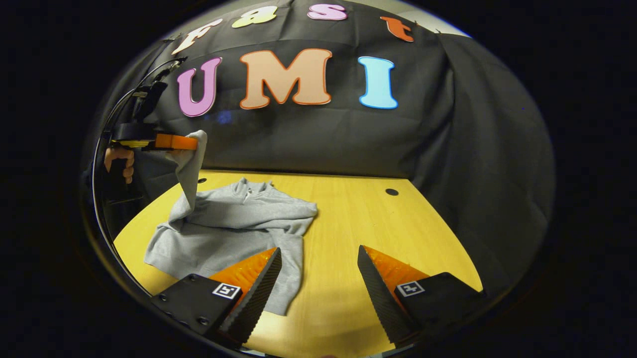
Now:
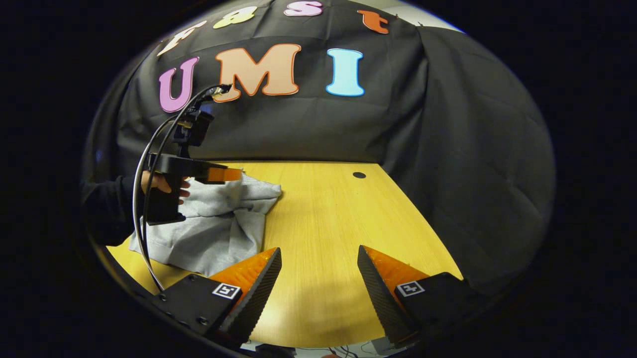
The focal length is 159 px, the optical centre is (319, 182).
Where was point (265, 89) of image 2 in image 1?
[295, 97]
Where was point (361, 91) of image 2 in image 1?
[394, 104]
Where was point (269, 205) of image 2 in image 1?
[305, 225]
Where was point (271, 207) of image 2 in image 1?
[307, 227]
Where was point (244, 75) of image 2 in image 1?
[273, 80]
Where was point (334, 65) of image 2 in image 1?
[366, 74]
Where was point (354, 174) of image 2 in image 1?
[387, 190]
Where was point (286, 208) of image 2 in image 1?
[323, 229]
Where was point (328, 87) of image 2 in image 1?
[362, 98]
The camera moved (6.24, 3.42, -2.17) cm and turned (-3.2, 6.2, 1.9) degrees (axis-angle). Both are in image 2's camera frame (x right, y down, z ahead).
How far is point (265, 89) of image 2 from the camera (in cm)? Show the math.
Same point in image 1: (295, 97)
Lens distortion: too large to triangulate
Estimated depth ≈ 52.4 cm
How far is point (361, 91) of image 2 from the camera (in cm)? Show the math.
Same point in image 1: (394, 104)
Lens distortion: too large to triangulate
Estimated depth ≈ 57.2 cm
